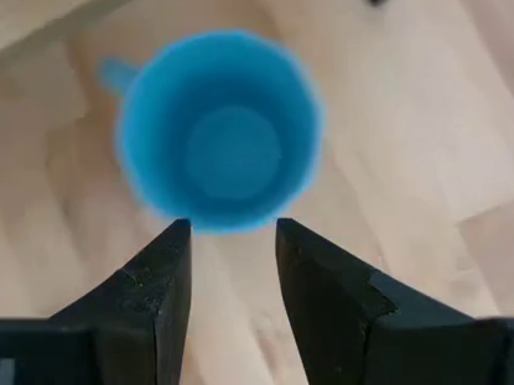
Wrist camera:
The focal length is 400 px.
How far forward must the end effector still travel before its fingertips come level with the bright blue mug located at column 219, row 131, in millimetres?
Approx. 161 millimeters

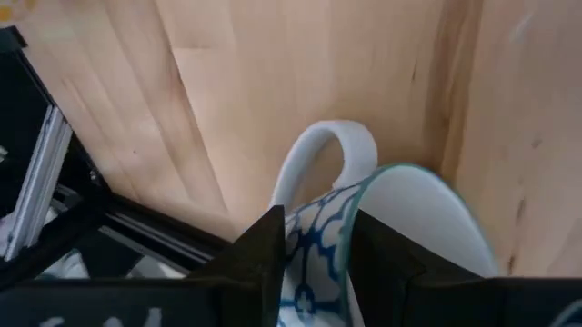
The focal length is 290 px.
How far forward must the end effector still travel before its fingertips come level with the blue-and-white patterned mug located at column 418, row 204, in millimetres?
Approx. 11 millimeters

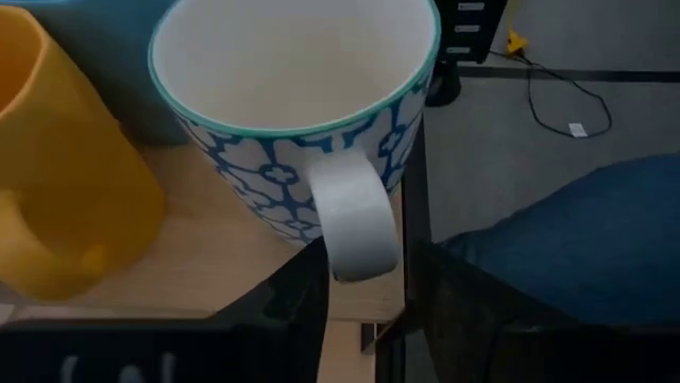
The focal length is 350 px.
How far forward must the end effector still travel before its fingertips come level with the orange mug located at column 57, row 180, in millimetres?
Approx. 14 millimeters

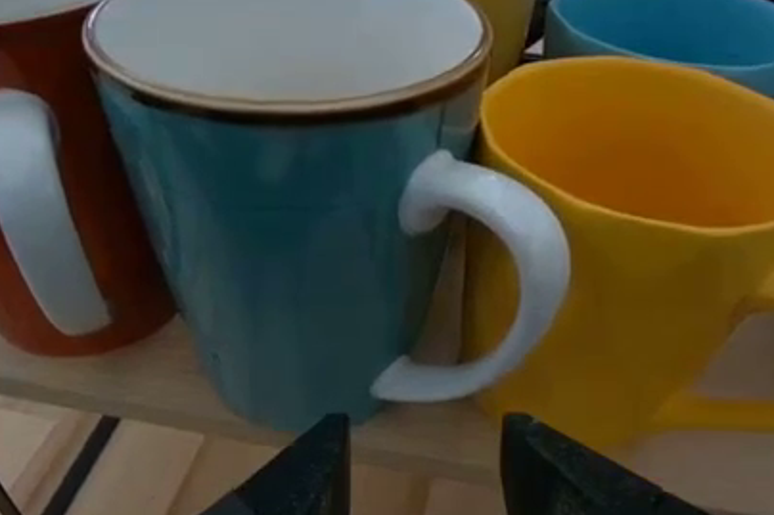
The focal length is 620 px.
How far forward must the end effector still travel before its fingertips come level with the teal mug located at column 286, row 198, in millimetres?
Approx. 35 millimeters

